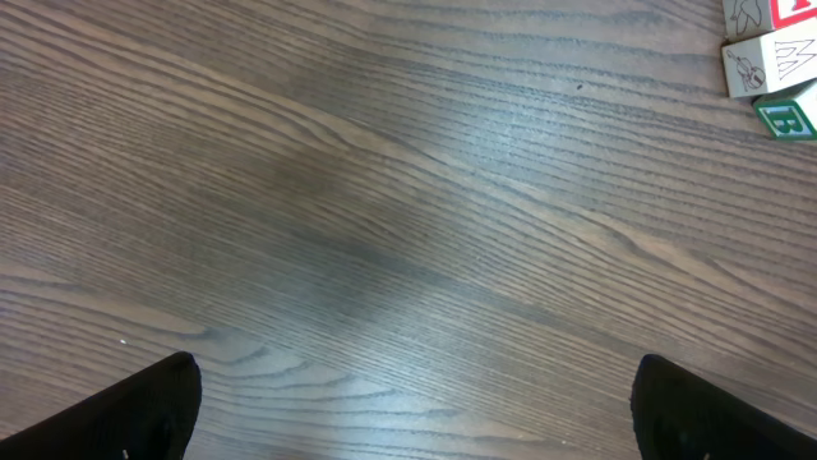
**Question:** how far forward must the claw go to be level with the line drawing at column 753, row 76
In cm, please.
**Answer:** Looks like 17.1 centimetres.

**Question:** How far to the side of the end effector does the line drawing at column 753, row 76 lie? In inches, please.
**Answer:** 7.5 inches to the right.

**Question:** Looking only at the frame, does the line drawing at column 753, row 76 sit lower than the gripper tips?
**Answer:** No.

